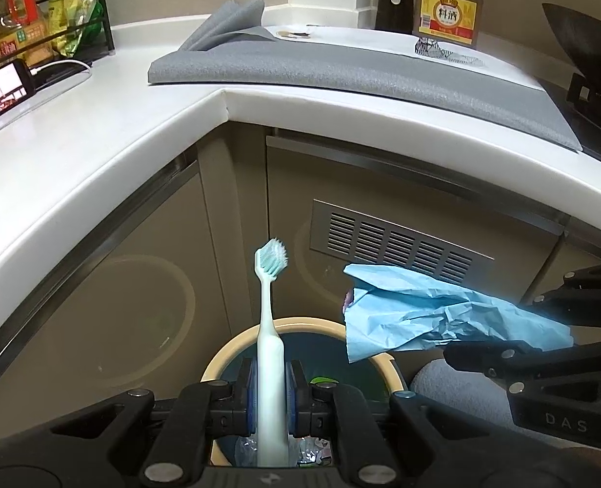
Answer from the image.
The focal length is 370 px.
I need to know which is nearer the camera, pixel <57, 35> or the white counter at <64, 188>. Reply in plain English.
=> The white counter at <64, 188> is closest.
I need to know which is nearer the camera, pixel <11, 309> or pixel <329, 429>. Reply in plain English.
=> Pixel <329, 429> is closest.
I need to know which is nearer the camera, pixel <136, 14> or pixel <172, 183>. Reply in plain English.
=> Pixel <172, 183> is closest.
I need to know which is nearer the camera, pixel <107, 53> or pixel <257, 212>. Reply in plain English.
=> Pixel <257, 212> is closest.
Checking: how far is pixel <107, 53> from the white counter at <64, 188>? Reply in plain English.
=> 559mm
